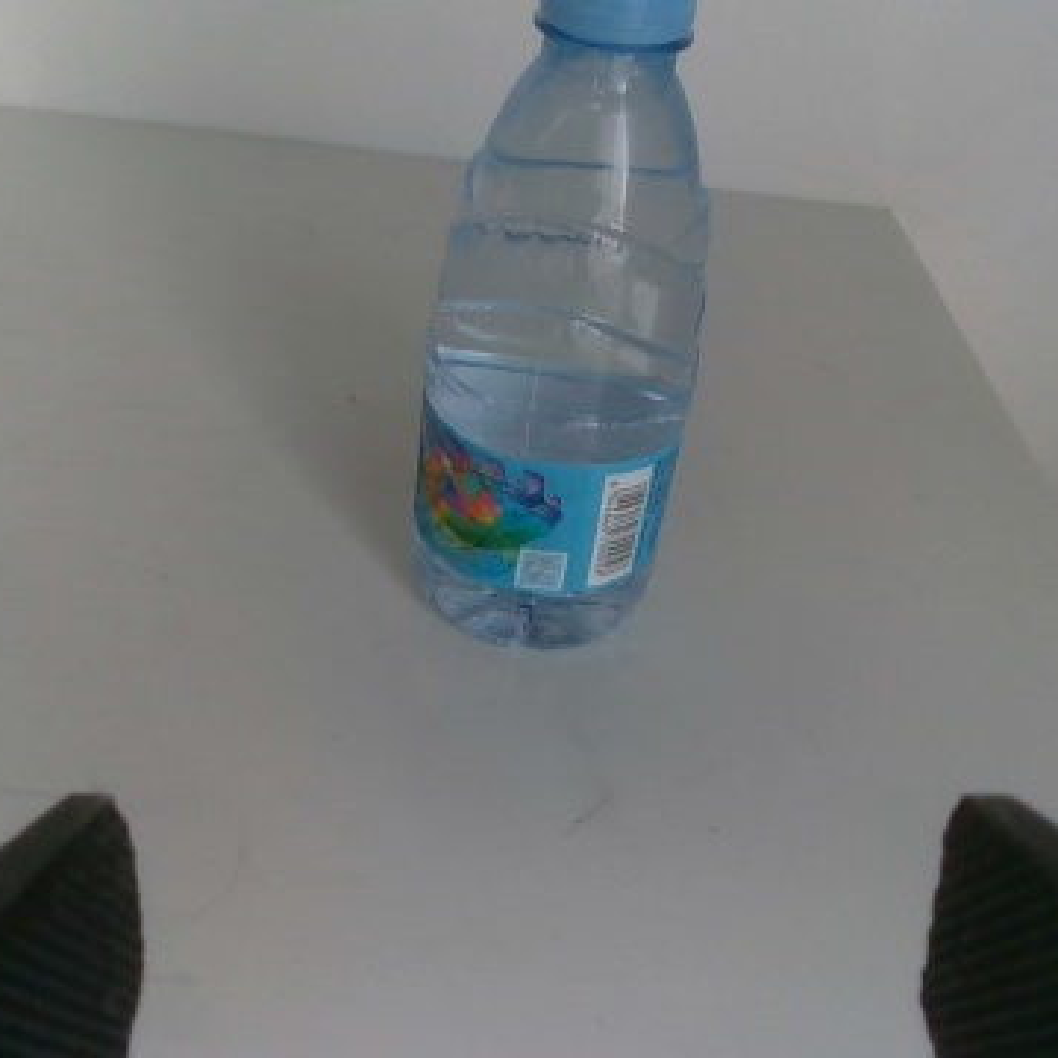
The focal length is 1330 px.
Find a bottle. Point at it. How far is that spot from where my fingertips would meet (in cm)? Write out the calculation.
Where the fingertips would meet: at (546, 881), depth ≈ 11.9 cm
Bottle: at (568, 310), depth ≈ 28.9 cm
Forward = object depth - fingertip depth = 28.9 - 11.9 = 17.0 cm
Right of the fingertips ≈ 1.4 cm
Down from the fingertips ≈ -7.9 cm
Straight-line distance = √(forward² + right² + down²) = √(17.0² + 1.4² + (-7.9)²) = 18.8 cm
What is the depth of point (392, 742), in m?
0.314
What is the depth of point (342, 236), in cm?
53.4
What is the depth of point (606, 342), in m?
0.293
